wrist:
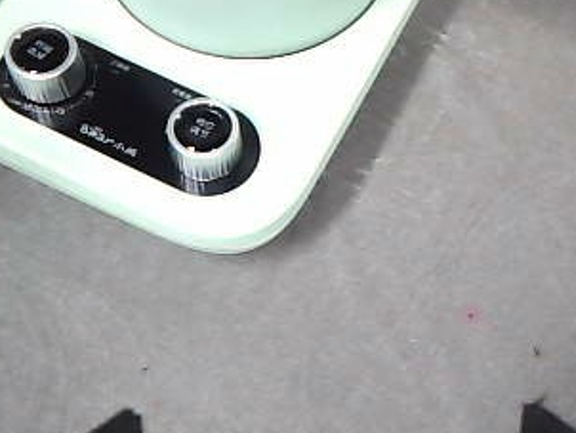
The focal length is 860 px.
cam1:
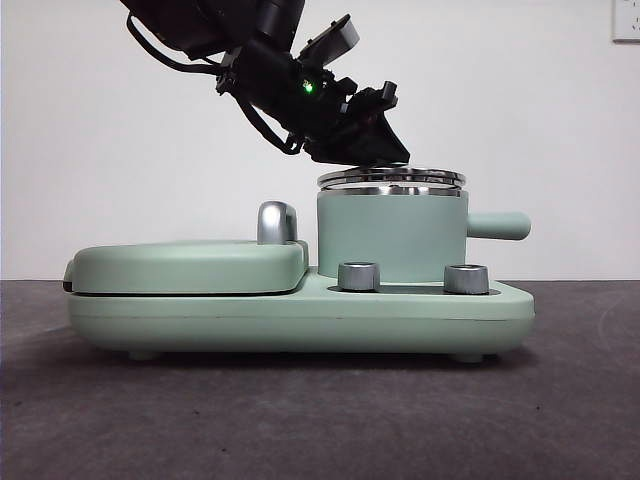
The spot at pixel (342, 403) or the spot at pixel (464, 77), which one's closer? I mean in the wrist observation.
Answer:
the spot at pixel (342, 403)
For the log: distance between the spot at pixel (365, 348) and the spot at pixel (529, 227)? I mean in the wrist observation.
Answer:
4.4 inches
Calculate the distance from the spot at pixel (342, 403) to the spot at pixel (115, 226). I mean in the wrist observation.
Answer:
5.8 inches
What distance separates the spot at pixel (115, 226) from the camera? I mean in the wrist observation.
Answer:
17.7 inches
